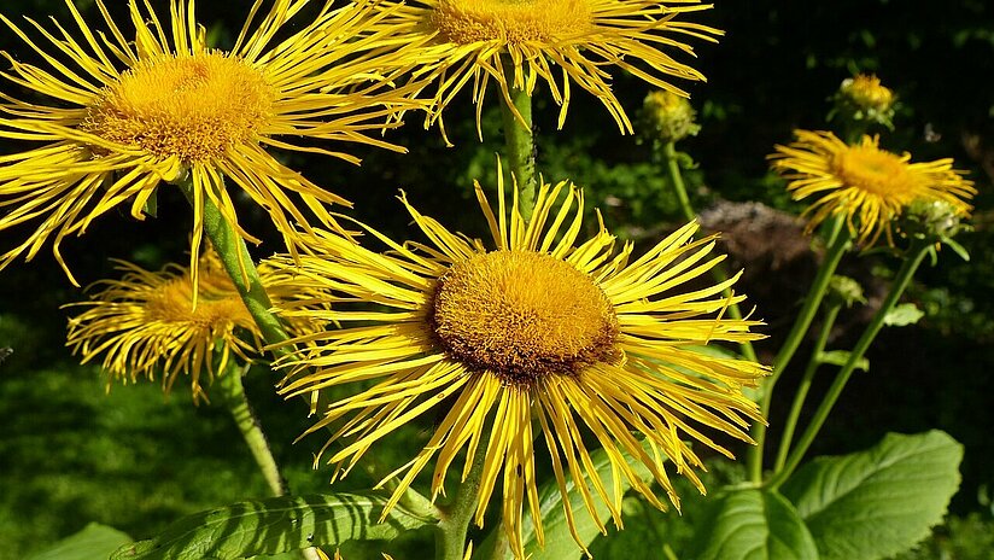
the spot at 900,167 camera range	53.1 centimeters
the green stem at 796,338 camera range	51.0 centimeters
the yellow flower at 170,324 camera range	42.4 centimeters
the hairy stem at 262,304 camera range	33.4 centimeters
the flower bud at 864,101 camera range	54.8 centimeters
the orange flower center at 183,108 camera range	33.0 centimeters
